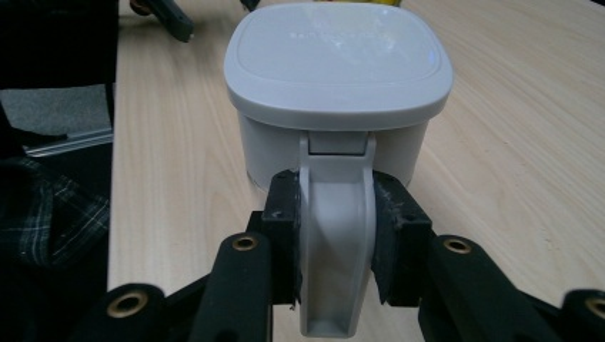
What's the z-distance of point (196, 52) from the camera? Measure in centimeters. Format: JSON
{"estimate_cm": 33.5}
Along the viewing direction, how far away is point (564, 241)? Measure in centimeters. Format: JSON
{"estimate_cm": 18.7}
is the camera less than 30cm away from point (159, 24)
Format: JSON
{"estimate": false}
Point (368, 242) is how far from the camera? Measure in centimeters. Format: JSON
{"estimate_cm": 8.6}
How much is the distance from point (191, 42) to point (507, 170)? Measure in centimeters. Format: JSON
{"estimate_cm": 33.5}
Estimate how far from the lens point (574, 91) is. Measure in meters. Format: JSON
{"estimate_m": 0.285}
